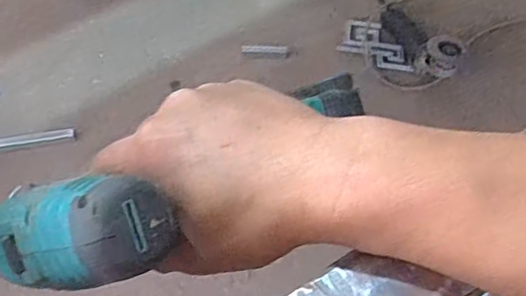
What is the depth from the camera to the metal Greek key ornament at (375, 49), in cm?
137.0
